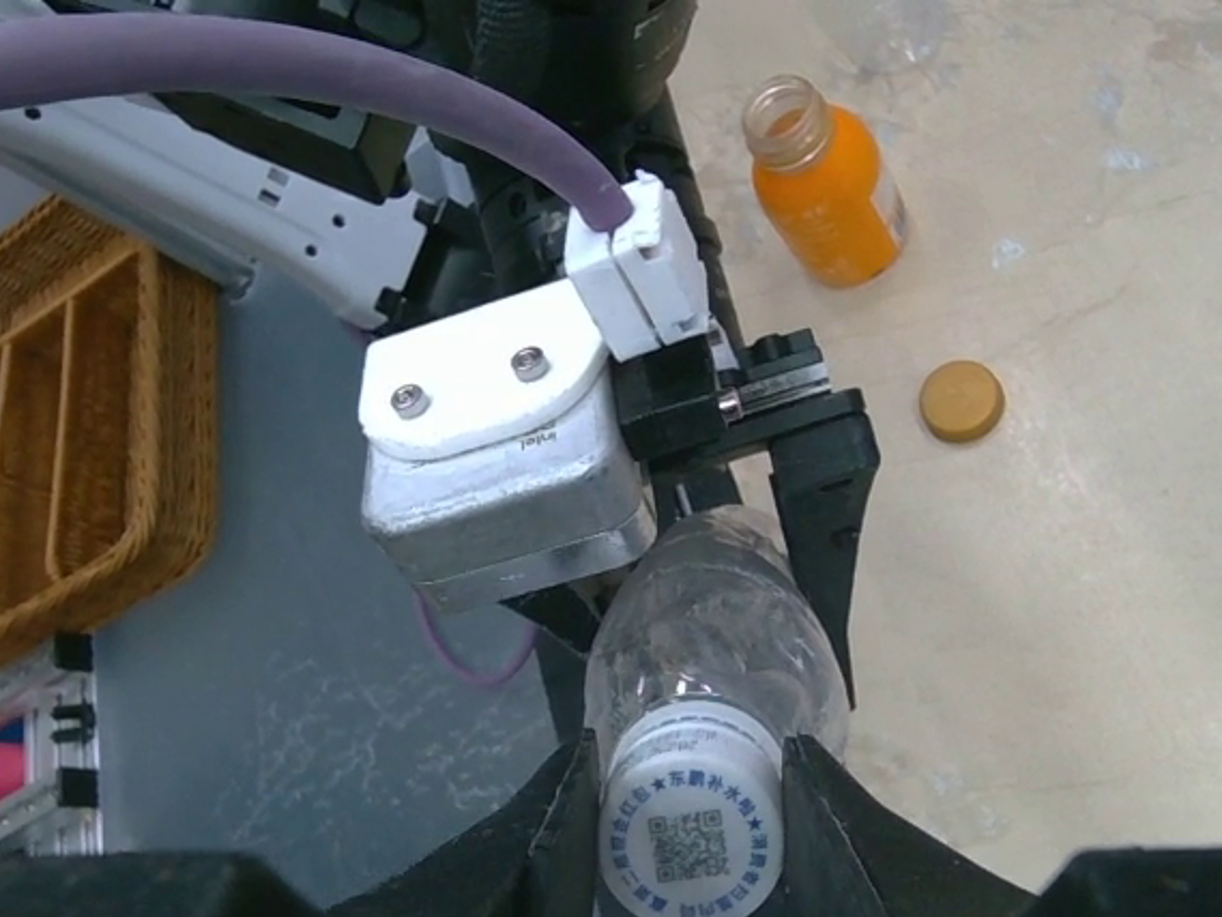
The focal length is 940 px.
Query: open gripper how much for the bottle @ (x=827, y=192)?
Result: about 0.061 m
Query: Can you measure the bottle @ (x=827, y=192) to the printed code @ (x=688, y=836)?
Result: about 0.376 m
Query: Find the distance between the bottle @ (x=827, y=192) and the camera.
Result: about 0.441 m
